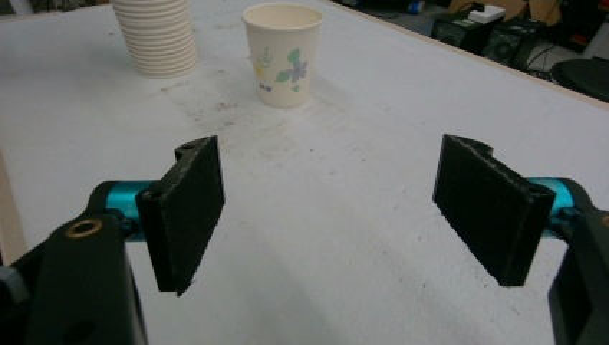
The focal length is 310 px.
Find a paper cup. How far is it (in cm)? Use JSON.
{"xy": [280, 66], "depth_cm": 27.6}
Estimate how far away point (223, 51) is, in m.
0.40
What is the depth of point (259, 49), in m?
0.27
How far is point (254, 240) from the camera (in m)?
0.20
